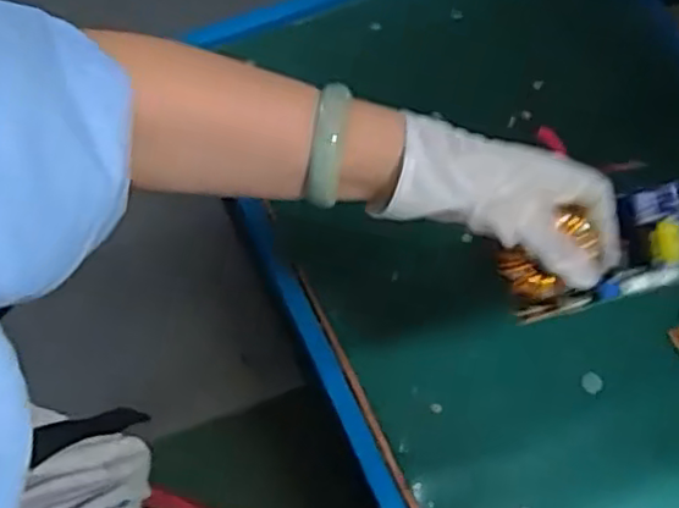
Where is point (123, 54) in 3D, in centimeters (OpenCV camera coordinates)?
(-10.7, -10.1, 42.1)

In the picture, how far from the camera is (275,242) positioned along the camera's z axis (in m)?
0.795

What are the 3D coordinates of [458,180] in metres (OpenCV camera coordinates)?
(0.067, -0.040, 0.421)

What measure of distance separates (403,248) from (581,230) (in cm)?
35.4

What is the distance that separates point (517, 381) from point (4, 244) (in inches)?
21.42

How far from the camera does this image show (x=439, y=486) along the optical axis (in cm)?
69.9

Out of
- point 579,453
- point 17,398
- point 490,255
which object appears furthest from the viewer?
point 490,255

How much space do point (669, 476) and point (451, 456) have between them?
20.6 cm

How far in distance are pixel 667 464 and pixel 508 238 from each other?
38.7 centimetres

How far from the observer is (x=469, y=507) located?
27.12 inches

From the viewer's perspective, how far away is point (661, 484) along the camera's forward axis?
673 mm

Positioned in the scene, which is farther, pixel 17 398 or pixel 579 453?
pixel 579 453

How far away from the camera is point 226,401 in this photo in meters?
1.076

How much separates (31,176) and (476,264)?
54.2 cm

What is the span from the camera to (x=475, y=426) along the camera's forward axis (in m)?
0.718

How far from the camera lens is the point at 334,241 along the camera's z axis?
0.803 meters

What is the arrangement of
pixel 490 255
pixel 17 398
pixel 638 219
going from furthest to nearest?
pixel 490 255
pixel 638 219
pixel 17 398

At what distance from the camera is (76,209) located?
0.340 meters

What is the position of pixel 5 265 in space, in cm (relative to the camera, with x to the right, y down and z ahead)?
(-11.6, 0.5, 29.2)

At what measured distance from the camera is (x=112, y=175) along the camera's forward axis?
376 millimetres

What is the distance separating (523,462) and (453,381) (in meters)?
0.102
